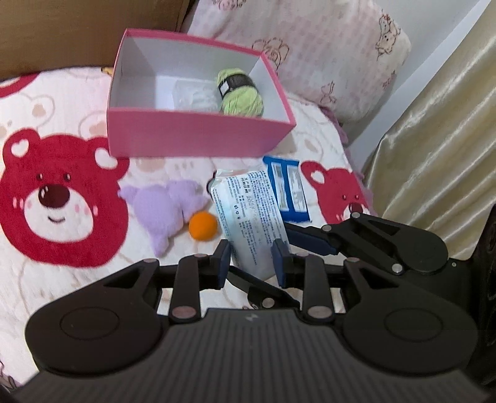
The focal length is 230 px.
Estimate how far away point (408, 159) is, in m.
0.70
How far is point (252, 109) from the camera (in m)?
0.41
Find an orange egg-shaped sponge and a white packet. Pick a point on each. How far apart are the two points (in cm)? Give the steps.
Orange egg-shaped sponge: at (202, 223), depth ≈ 30.7 cm
White packet: at (248, 213), depth ≈ 16.0 cm
Gap across the image ≈ 7.0 cm
Depth gap = 30.7 − 16.0 = 14.7 cm
Distance = √(gap across the image² + depth gap²) = √(7.0² + 14.7²) = 16.3 cm
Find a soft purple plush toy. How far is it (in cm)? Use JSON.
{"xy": [162, 209], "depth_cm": 28.9}
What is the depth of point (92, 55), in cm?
31.9
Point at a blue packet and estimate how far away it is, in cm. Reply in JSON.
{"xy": [285, 178], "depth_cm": 43.1}
